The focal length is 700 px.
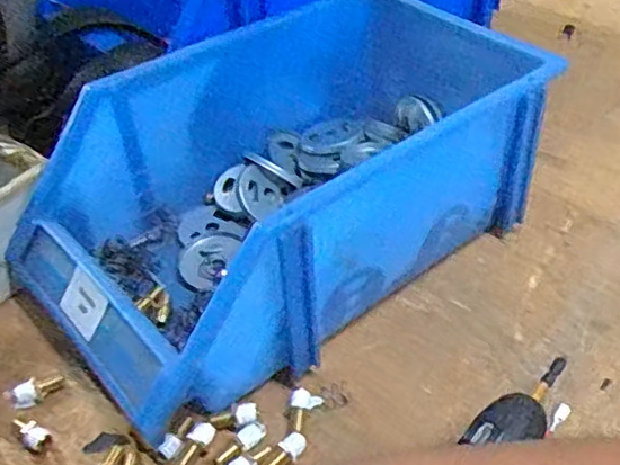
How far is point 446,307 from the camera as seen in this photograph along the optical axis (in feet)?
1.546

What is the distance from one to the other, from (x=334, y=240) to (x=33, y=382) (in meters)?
0.202

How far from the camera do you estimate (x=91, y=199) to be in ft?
1.596

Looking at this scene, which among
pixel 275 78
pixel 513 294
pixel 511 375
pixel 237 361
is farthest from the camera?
pixel 275 78

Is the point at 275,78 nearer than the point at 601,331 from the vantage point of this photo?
No

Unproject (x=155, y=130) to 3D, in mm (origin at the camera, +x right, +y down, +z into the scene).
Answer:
(-108, -72, 495)

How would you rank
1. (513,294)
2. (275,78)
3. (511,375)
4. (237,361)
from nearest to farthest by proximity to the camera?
(237,361)
(511,375)
(513,294)
(275,78)

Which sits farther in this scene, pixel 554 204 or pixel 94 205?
pixel 554 204

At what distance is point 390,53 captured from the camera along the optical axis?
56.5 cm

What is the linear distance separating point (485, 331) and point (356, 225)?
0.131m

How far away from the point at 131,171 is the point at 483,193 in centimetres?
24.6

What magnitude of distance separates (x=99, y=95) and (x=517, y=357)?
0.317 m

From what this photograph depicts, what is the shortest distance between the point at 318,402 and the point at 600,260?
23.8 cm

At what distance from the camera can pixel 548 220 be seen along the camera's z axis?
53.4cm

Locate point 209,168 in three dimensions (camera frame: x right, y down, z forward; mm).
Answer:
(-76, -49, 536)

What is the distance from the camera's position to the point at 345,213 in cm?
37.4

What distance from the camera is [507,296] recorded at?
1.563 feet

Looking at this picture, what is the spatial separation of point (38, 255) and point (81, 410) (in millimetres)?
118

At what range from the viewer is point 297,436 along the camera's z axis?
1.290 ft

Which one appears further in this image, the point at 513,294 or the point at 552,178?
the point at 552,178

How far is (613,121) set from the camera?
0.635 metres

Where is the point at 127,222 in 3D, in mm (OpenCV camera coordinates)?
(-130, -7, 508)

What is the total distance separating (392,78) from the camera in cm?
57.2
